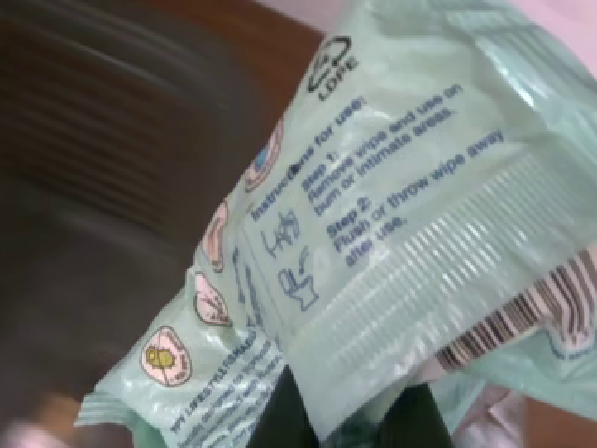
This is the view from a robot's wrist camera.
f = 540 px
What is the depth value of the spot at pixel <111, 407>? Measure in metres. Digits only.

0.133

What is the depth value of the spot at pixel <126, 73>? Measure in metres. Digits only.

0.289

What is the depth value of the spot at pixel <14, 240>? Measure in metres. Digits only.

0.461

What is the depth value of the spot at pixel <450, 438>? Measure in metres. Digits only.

0.064

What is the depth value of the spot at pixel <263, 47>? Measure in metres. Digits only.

0.620

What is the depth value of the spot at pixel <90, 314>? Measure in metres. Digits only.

0.452

